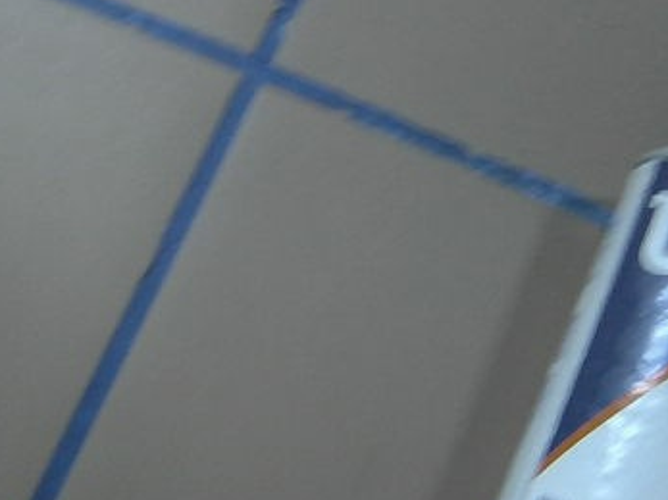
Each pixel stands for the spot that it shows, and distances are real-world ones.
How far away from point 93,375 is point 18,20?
0.550 ft

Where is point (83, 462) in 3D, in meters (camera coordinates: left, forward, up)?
(0.103, 0.359, -0.088)

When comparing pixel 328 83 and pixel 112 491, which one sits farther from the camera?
pixel 328 83

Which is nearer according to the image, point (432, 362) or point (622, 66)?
point (432, 362)

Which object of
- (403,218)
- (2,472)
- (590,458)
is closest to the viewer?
(590,458)

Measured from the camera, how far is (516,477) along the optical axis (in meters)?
0.34

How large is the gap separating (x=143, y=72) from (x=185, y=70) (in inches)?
0.75

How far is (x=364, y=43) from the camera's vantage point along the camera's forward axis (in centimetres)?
40.8

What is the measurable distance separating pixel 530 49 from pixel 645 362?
15.7cm

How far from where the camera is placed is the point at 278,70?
402 millimetres

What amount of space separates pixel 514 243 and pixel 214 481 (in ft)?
0.53

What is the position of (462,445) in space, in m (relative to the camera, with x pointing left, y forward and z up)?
(-0.052, 0.373, -0.080)

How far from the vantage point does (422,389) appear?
377mm

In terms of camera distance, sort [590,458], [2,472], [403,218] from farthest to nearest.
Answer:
[403,218] → [2,472] → [590,458]

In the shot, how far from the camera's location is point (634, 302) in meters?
0.33

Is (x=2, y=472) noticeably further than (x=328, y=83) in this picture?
No

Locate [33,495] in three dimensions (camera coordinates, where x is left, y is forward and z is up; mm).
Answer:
(123, 355, -101)

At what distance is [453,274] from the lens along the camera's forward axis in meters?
0.39

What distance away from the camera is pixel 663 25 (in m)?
0.42

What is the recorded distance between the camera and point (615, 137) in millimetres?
407

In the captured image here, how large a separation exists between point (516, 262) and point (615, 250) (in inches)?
1.92

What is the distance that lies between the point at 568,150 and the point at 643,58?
0.06 meters

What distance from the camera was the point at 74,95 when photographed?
39.2 cm
